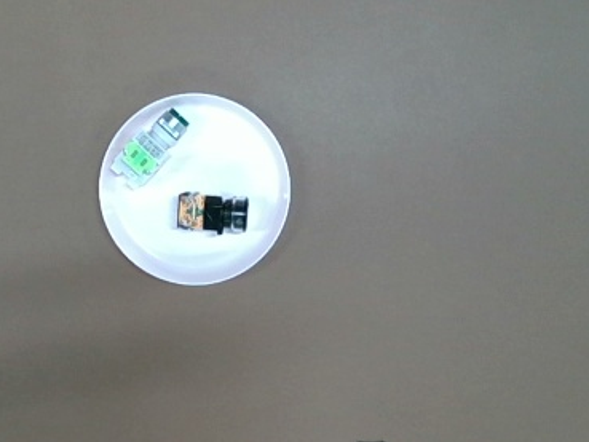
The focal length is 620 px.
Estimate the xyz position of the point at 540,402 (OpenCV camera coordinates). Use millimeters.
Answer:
(248, 186, 661)

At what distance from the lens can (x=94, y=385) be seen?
0.609 meters

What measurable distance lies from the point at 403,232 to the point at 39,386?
15.80 inches

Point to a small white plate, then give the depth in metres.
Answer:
[241,264], 0.605 metres

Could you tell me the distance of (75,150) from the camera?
0.590 meters

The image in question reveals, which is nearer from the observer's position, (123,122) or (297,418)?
(123,122)

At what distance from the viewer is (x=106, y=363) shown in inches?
23.98

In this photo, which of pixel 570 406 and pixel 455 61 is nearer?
pixel 455 61

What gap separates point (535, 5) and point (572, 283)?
275 mm

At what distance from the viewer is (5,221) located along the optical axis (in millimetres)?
587

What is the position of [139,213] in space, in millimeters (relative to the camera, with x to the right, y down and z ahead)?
(-154, -8, 600)

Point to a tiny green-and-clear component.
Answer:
[149,149]

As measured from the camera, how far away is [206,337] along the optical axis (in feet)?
2.029

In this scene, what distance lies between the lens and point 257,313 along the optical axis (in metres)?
0.622

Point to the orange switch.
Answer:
(211, 213)

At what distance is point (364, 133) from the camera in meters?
0.620

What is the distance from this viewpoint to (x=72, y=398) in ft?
1.994

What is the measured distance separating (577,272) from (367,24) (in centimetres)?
32.2

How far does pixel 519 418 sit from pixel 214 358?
318mm
